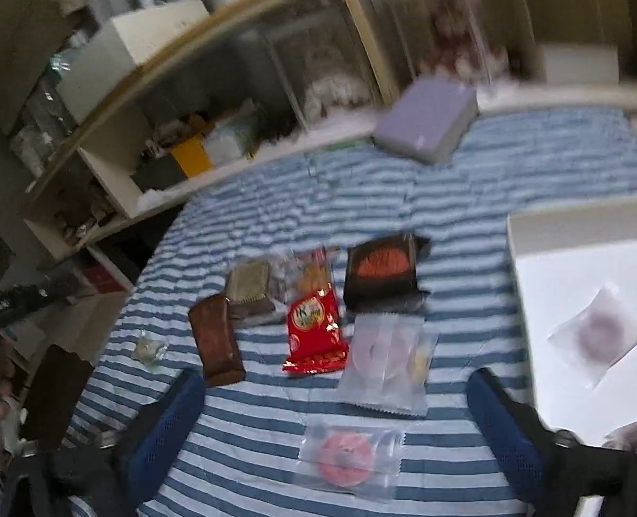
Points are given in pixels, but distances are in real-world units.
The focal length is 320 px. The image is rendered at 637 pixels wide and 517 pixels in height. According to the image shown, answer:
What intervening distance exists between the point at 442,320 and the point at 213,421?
0.716 feet

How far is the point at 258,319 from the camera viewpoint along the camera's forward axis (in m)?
0.308

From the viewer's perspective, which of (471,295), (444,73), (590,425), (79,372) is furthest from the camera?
(79,372)

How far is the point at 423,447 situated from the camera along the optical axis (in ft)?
0.607

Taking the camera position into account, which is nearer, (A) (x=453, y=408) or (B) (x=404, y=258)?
(A) (x=453, y=408)

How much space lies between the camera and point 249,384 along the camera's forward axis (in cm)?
27.0

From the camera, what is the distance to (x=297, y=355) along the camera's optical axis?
253 mm

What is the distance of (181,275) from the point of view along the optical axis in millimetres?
423

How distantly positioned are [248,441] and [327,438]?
6.9 cm

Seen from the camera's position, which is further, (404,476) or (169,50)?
(169,50)

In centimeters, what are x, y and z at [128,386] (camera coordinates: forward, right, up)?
(32.0, -23.1, -14.9)

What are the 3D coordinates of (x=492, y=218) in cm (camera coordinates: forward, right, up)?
(28.0, 16.7, 4.0)

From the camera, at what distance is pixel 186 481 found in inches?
8.63

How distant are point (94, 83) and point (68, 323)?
1.061 m

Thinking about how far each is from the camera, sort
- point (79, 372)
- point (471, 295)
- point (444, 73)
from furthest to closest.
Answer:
point (79, 372), point (444, 73), point (471, 295)

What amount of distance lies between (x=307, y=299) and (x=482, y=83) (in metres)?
0.435

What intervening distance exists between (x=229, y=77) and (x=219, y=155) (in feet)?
0.781

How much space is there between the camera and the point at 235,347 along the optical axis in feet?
0.949

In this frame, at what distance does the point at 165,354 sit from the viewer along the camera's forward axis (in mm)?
329

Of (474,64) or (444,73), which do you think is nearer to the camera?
(474,64)

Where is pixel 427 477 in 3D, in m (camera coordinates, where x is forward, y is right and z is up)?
(0.169, 0.070, -0.143)

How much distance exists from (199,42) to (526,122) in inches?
19.59

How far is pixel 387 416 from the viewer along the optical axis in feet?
0.690
